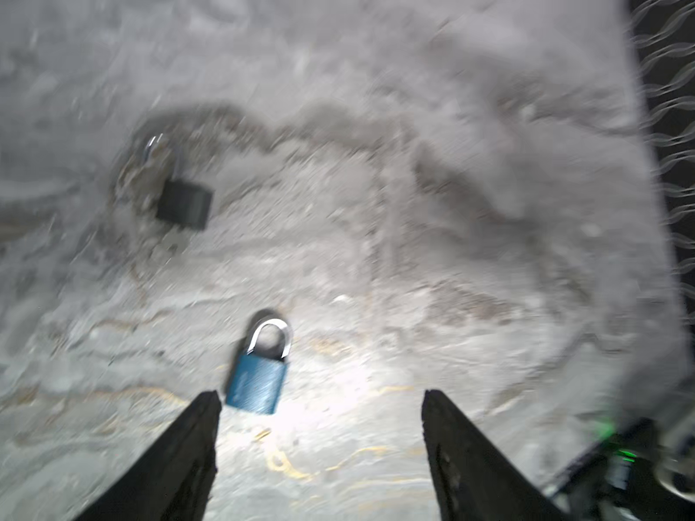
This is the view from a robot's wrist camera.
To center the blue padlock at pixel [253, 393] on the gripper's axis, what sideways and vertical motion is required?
left: 0.047 m, down: 0.090 m
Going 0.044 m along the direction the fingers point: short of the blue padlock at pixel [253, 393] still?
yep
